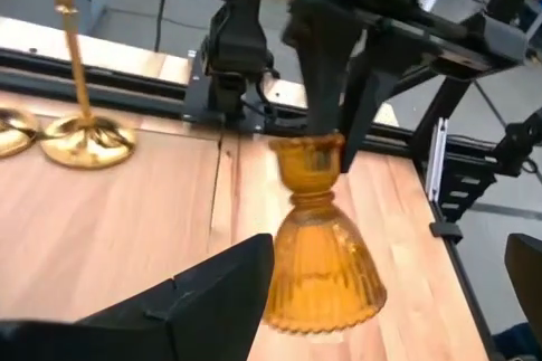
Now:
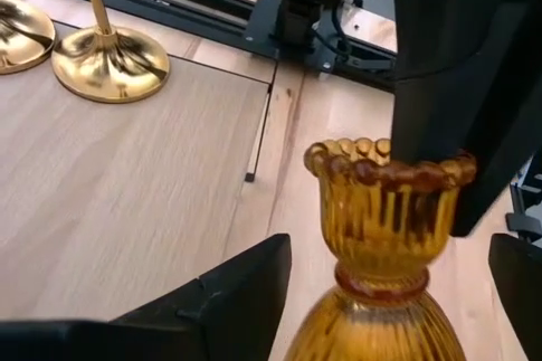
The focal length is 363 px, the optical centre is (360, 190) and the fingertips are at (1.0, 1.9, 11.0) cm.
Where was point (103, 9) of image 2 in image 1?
[87, 99]
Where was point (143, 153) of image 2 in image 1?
[127, 204]
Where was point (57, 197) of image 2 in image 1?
[64, 242]
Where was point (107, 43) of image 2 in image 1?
[88, 123]
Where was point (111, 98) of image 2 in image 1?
[94, 165]
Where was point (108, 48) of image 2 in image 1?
[88, 127]
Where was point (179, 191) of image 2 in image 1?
[161, 229]
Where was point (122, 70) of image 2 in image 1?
[99, 144]
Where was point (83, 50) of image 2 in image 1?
[66, 133]
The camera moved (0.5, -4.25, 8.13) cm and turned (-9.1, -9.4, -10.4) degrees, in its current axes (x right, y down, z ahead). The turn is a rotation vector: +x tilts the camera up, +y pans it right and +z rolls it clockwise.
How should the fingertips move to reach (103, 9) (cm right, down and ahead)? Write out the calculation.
In image 1: (87, 99)
Lens distortion: small
Corrected for the turn = (87, 99) rotated by (9.1, 9.4, 10.4) degrees = (182, 6)
Disparity in x = 182 - 103 = 79 px
Pixels from centre = 182 - 360 = -178 px
Depth = (focal length · move right - pixels from centre · move ahead) / disparity = (363 · 0.5 - (-178) · 8.13) / 79 = (181.5 - (-1447.14)) / 79 = 1628.64 / 79 = 20.6 cm
Right of the camera ≈ -14.8 cm
Down from the camera ≈ -10.4 cm
Offset = (right, down, depth) - fingertips = (-14.8, -10.4, 20.6) - (1.0, 1.9, 11.0) = (-15.8, -12.3, 9.6) cm
If I closed now, would that point be between the fingertips? no
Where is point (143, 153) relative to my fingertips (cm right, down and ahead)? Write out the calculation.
In image 1: (127, 204)
Lens distortion: small
Corrected for the turn = (127, 204) rotated by (9.1, 9.4, 10.4) degrees = (207, 113)
Disparity in x = 207 - 143 = 64 px
Pixels from centre = 207 - 360 = -153 px
Depth = (focal length · move right - pixels from centre · move ahead) / disparity = (363 · 0.5 - (-153) · 8.13) / 64 = (181.5 - (-1243.89)) / 64 = 1425.39 / 64 = 22.3 cm
Right of the camera = (x - centre x) · depth / focal length = (143 - 360) · 22.3 / 363 = -13.3 cm
Down from the camera = (y - centre y) · depth / focal length = (153 - 190) · 22.3 / 363 = -2.3 cm
Offset = (right, down, depth) - fingertips = (-13.3, -2.3, 22.3) - (1.0, 1.9, 11.0) = (-14.3, -4.2, 11.3) cm
If I closed now, would that point be between the fingertips? no
